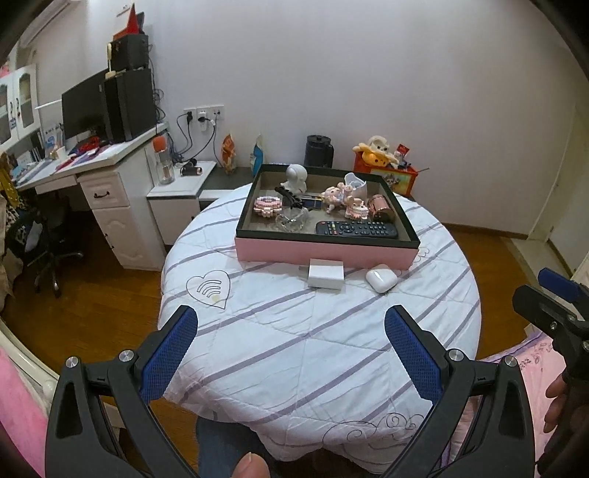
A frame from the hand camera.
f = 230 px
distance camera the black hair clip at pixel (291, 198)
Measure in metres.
About 0.42 m.

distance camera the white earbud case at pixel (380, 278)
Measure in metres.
About 0.31 m.

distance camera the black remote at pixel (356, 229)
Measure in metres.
About 0.39 m.

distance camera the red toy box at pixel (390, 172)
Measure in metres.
About 1.09 m.

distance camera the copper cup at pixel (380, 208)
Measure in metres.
About 0.40 m.

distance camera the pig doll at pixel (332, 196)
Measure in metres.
About 0.43 m.

